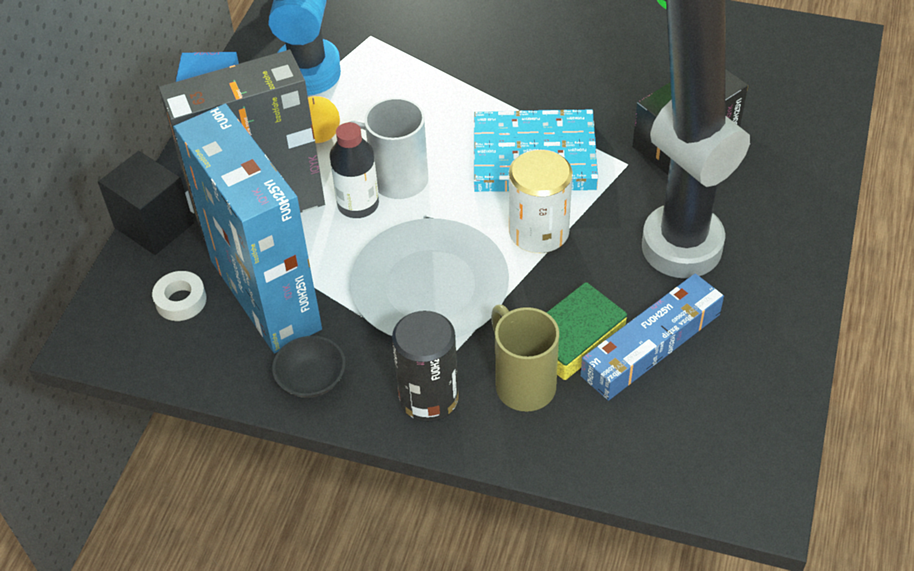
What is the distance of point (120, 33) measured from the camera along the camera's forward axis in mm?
1825

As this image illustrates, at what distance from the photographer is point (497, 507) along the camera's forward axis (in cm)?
207.7

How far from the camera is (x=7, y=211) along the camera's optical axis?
1.641 m

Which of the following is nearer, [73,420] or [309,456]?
[73,420]

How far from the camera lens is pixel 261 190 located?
1320 millimetres

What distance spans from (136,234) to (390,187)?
12.43 inches

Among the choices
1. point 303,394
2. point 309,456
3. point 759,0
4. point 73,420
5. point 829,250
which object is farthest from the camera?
point 759,0

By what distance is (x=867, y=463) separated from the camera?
6.913 ft

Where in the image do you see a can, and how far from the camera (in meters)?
(425, 365), 1.323 meters

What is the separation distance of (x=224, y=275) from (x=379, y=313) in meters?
0.195

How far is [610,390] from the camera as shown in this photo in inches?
55.33

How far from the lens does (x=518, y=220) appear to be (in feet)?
4.988

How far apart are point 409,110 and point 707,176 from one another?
1.305ft

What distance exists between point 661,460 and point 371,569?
0.778m

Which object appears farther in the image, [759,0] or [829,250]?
[759,0]

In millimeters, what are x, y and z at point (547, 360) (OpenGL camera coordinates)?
(95, -79, -1352)

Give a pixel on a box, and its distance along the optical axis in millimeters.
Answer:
(531, 134), 1648 millimeters

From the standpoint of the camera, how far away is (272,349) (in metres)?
1.469

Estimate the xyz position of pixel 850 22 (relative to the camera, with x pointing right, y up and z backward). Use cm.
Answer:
(55.1, 36.9, -180.1)
